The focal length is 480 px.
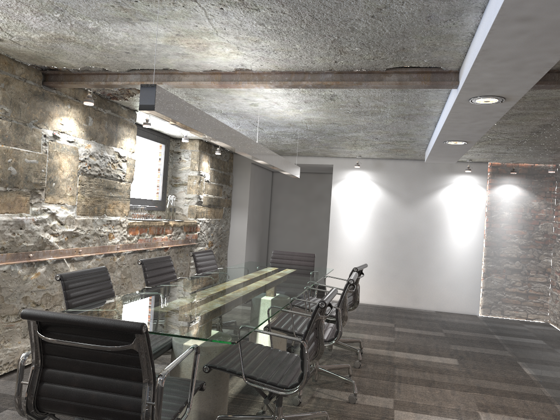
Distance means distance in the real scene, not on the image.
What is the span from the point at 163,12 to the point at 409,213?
541 centimetres

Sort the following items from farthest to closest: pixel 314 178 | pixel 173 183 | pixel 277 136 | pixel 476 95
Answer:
pixel 314 178, pixel 173 183, pixel 277 136, pixel 476 95

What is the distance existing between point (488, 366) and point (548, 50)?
314cm

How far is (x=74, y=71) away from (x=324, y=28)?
2023mm

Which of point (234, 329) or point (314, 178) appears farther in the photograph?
point (314, 178)

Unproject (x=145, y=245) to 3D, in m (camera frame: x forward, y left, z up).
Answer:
(5.05, 1.40, -0.37)

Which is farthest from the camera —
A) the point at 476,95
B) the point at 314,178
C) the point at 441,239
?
the point at 314,178

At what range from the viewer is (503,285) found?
17.7 feet

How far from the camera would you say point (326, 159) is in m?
7.33

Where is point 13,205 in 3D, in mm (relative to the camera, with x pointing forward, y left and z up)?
(3311, 1817, 32)

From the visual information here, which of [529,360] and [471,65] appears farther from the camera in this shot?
[529,360]

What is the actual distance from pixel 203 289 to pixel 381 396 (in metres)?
1.47

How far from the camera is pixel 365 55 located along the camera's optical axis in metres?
2.72

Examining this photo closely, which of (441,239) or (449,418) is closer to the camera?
(449,418)

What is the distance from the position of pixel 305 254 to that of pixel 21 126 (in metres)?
2.95

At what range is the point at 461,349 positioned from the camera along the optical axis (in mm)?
4843

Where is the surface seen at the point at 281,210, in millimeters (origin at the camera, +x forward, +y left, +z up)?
(8883, -25, -5)

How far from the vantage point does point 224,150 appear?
721cm

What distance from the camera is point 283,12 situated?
2220mm

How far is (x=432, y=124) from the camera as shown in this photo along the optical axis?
4.47 m

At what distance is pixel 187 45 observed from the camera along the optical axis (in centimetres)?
275

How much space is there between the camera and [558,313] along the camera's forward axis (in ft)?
11.8

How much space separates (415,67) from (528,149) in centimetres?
240
